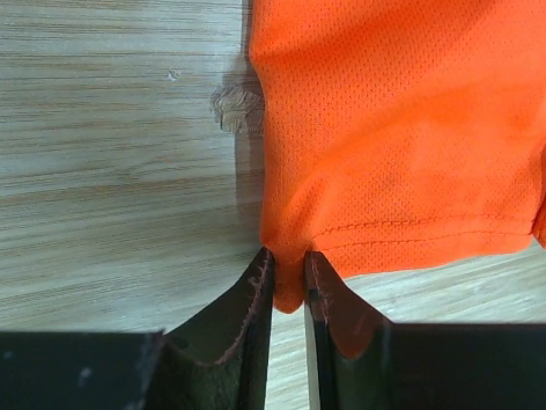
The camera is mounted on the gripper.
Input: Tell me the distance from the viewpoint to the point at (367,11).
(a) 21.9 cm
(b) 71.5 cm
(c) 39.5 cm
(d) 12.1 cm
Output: (d)
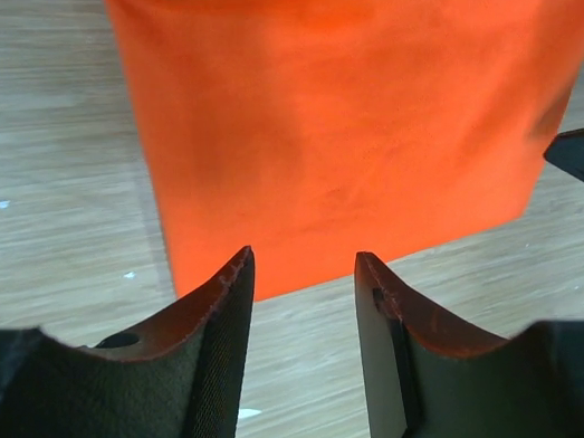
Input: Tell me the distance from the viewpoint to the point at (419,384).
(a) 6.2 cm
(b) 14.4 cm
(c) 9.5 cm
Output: (a)
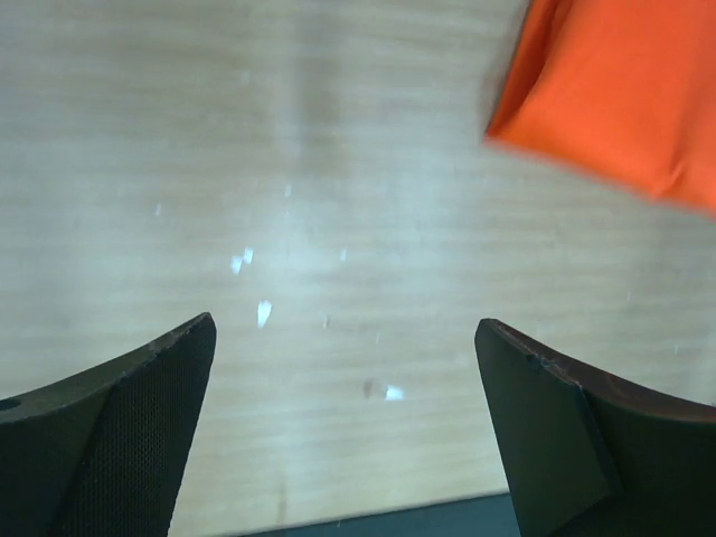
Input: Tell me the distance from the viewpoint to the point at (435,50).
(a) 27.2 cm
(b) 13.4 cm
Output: (a)
